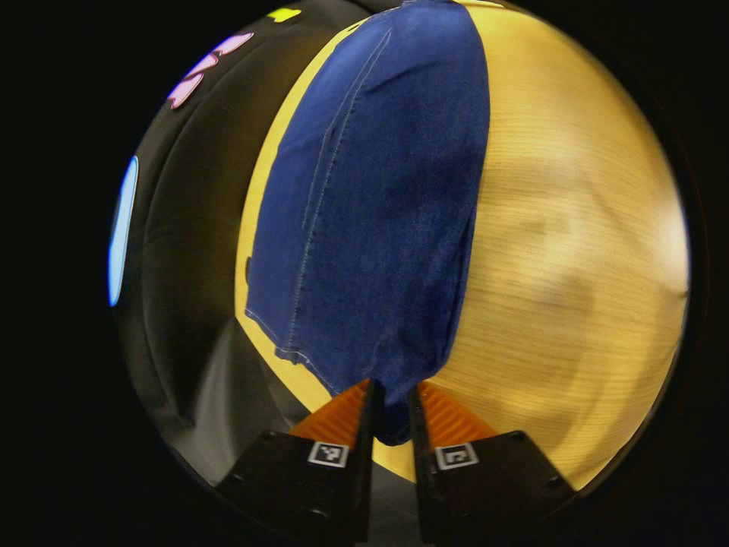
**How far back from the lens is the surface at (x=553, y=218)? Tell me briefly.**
Roughly 7.9 cm from the viewpoint.

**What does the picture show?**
A fisheye view of a gripper with orange and black fingers at a folded piece of blue denim on a light wooden table, with dark fabric to the left.

